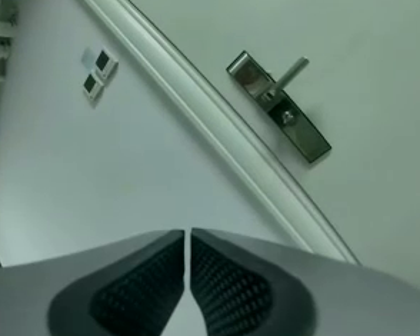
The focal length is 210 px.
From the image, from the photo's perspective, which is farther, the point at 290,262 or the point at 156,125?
the point at 156,125

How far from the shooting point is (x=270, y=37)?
44.9cm

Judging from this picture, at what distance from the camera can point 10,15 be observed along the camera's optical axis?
26.19 inches

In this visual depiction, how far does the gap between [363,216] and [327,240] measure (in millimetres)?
121

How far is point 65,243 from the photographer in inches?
45.46

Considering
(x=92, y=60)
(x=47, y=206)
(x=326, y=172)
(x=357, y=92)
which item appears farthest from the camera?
(x=47, y=206)

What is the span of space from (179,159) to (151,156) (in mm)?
100

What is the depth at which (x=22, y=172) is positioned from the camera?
1092 millimetres

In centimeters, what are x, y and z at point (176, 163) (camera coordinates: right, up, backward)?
(-10.5, 1.2, -67.4)

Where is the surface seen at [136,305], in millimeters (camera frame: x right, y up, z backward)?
(-28, -56, -79)

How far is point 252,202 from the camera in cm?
64.3

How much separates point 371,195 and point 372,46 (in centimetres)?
37.4

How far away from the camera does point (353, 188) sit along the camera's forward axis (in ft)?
1.748

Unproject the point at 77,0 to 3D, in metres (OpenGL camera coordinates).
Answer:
(-0.489, 0.604, -0.557)

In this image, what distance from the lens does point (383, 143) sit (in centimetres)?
46.4

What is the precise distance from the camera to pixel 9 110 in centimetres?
94.8

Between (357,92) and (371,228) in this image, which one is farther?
(371,228)

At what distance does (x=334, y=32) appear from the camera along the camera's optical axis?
398mm

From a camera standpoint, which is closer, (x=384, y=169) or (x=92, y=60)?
(x=384, y=169)

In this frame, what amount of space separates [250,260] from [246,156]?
1.653 ft

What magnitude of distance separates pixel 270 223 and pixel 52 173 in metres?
1.031

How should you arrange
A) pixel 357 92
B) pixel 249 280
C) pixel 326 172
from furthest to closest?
pixel 326 172 > pixel 357 92 > pixel 249 280

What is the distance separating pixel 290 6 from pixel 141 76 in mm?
461
